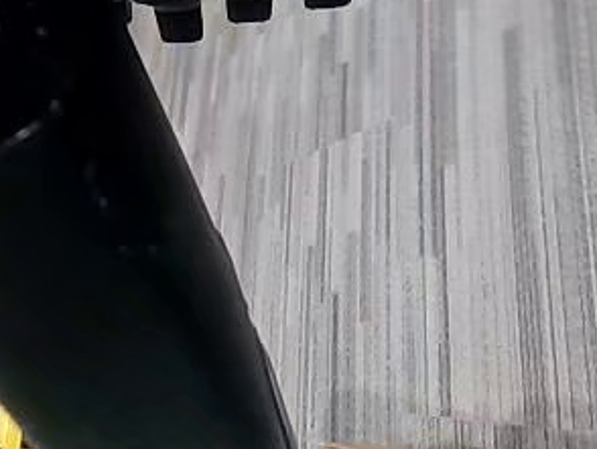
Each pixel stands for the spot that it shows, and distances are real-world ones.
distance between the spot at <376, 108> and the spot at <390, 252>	0.25 meters
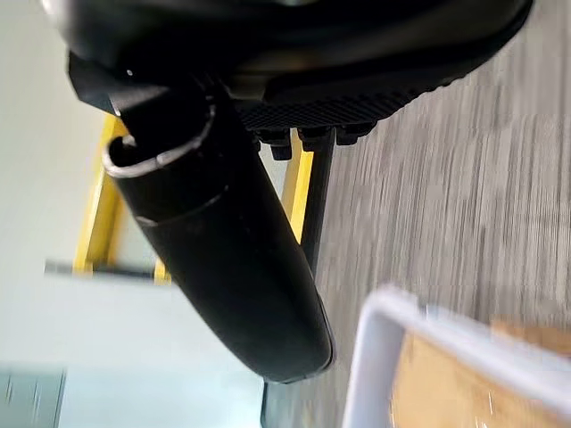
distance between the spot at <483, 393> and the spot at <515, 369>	0.08 meters
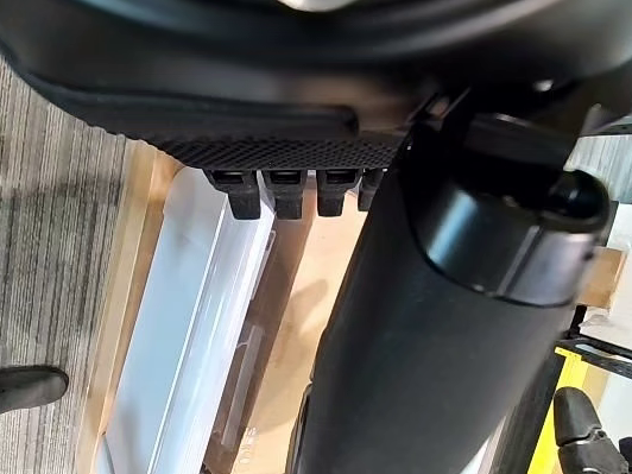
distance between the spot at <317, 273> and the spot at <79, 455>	0.62 meters
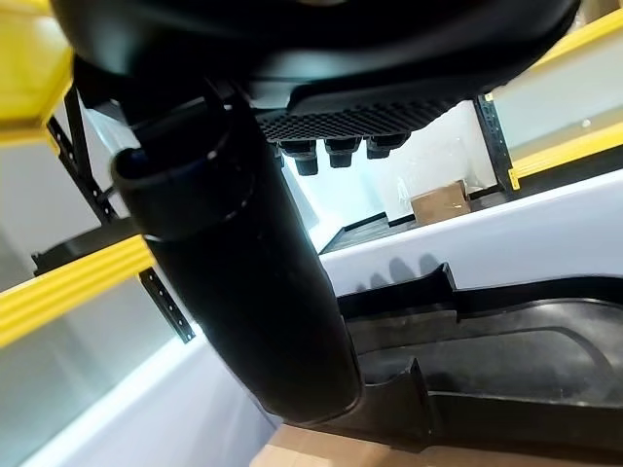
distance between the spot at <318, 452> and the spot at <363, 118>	0.18 meters
